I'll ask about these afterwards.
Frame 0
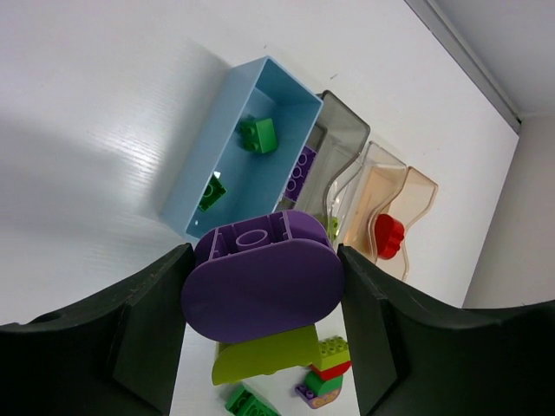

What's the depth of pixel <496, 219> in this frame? Roughly 773 mm from the viewpoint.
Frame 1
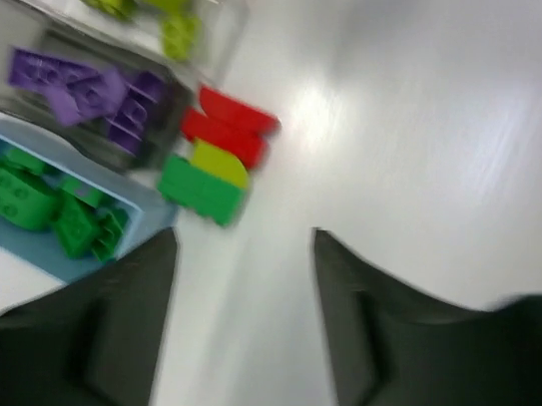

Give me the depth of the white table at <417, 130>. It's about 298 mm away.
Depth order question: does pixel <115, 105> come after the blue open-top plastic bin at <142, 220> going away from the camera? Yes
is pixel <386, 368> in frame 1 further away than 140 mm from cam No
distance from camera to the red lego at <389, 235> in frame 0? Its depth is about 478 mm.
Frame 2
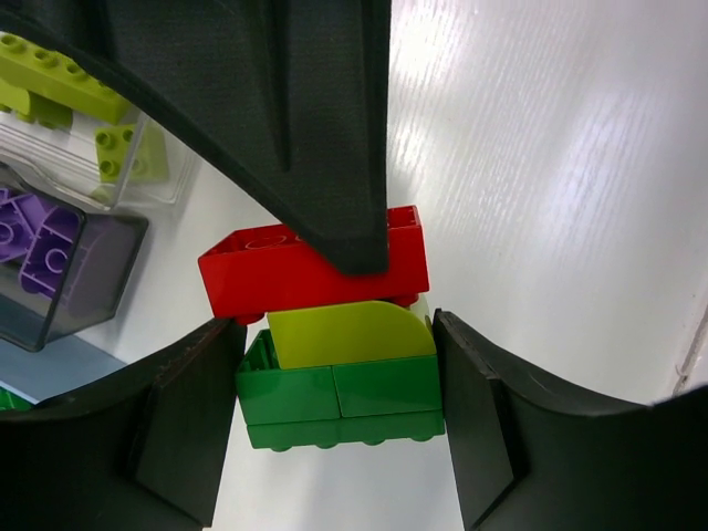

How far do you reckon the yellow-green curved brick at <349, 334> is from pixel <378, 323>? About 9 mm apart.
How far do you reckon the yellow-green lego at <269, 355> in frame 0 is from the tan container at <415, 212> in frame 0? Best guess: 428 mm.
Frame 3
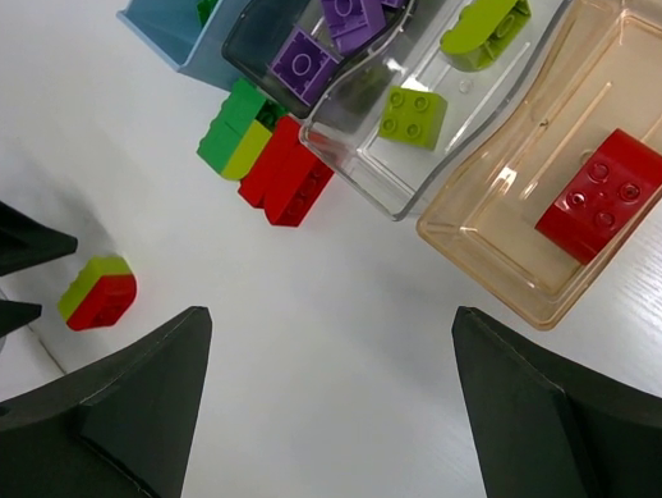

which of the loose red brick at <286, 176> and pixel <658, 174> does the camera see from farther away Farther: the loose red brick at <286, 176>
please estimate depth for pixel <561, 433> I'd say 79 mm.
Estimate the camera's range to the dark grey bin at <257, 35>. 327 mm or so.
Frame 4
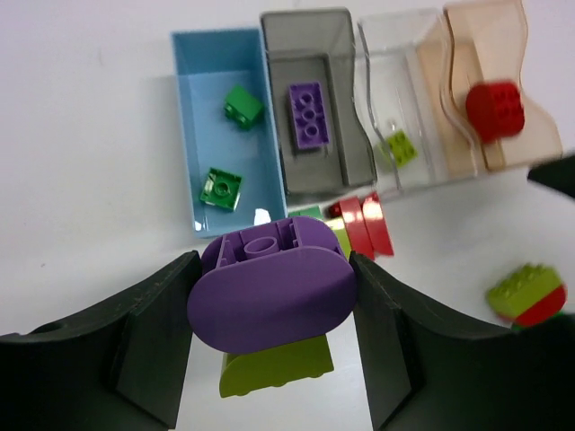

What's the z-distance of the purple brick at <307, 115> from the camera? The purple brick at <307, 115> sits about 344 mm away.
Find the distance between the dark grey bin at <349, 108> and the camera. That's 368 mm.
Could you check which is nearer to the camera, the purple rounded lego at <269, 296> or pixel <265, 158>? The purple rounded lego at <269, 296>, I think.
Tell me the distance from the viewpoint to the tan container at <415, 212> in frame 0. 507 mm or so.
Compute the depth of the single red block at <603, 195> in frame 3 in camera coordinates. That's 231 mm.
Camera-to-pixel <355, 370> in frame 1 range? Somewhere near 93 mm.
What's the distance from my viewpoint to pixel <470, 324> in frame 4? About 72 mm from the camera.
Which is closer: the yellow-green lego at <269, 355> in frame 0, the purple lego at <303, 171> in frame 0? Looks like the yellow-green lego.
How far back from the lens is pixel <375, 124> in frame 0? 477 mm from the camera.
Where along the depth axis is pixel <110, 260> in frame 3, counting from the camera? It's about 431 mm away.
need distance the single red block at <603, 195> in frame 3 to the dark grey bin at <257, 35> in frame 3 It comes to 230 mm.
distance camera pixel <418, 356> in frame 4 I'd say 70 mm.
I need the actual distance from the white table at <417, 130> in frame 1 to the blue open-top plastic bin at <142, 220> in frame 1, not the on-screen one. Around 212 mm.
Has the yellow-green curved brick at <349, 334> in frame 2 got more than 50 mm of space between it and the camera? Yes
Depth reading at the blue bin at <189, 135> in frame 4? 305 mm from the camera.
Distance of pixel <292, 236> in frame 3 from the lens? About 361 mm.
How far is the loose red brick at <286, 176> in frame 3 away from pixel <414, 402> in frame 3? Roughly 166 mm in a straight line.
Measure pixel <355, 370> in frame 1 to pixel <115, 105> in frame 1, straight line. Straight line: 274 mm.
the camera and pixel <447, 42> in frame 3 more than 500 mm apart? No
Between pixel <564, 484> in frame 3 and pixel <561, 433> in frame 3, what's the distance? approx 8 mm
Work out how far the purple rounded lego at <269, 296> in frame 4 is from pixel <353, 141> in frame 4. 276 mm or so.
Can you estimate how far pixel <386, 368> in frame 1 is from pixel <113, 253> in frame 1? Roughly 280 mm.
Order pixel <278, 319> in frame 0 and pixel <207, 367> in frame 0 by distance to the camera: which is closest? Pixel <278, 319> in frame 0 is closer to the camera.
